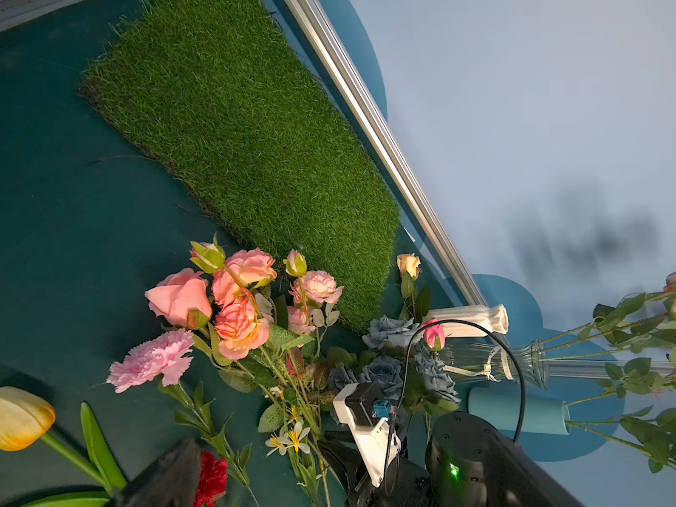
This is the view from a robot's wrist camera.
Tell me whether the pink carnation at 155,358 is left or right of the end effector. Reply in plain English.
I'm going with left.
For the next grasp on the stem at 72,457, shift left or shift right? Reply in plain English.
Going by the photo, left.
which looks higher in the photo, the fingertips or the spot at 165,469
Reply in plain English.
The fingertips are higher in the photo.
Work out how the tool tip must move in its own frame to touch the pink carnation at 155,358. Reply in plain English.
Go 6.1 inches to the left, 3.1 inches down and 4.8 inches forward.
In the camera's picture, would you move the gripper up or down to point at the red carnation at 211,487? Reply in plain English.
Needs to go down.
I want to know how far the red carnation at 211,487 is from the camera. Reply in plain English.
It's 10.8 inches away.
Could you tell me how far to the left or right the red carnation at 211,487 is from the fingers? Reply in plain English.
It's 4.9 inches to the left.
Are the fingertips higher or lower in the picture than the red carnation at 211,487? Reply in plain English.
The fingertips are higher in the picture.
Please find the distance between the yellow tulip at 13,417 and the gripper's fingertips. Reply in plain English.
Estimated at 10.3 inches.
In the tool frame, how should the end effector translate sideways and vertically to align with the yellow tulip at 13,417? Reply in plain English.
To line the gripper up with the yellow tulip at 13,417 in its own frame, it should move 9.2 inches to the left and 3.4 inches down.
